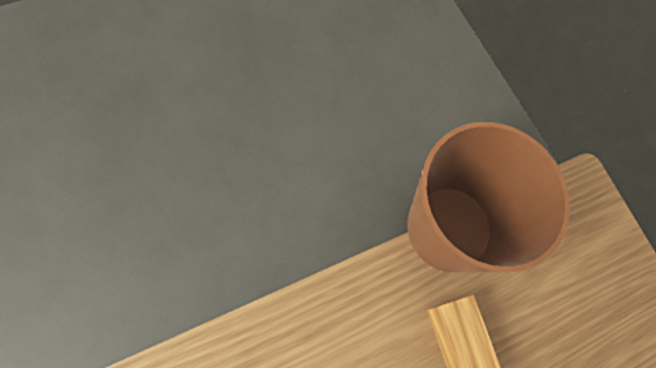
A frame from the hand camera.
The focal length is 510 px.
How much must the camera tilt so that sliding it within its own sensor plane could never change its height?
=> Roughly 21°.
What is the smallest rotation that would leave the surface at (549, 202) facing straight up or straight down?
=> Roughly 80°.
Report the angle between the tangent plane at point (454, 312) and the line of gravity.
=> Roughly 90°.
